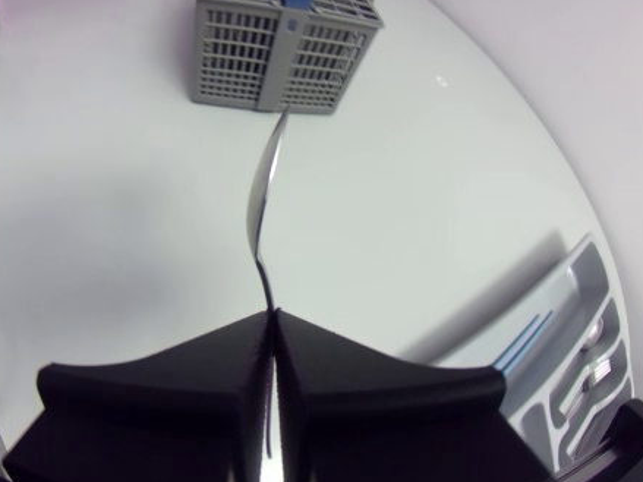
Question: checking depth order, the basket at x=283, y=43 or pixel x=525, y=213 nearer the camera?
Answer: the basket at x=283, y=43

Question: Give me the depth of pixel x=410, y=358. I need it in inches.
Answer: 10 inches

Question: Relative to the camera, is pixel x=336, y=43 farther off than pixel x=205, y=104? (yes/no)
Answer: no

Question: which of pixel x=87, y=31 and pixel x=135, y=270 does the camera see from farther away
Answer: pixel x=87, y=31

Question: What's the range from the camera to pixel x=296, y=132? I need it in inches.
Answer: 12 inches

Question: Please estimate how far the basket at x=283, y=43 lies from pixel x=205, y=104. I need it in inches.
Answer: 4 inches

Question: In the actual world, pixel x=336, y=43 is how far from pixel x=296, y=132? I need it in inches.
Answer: 4 inches

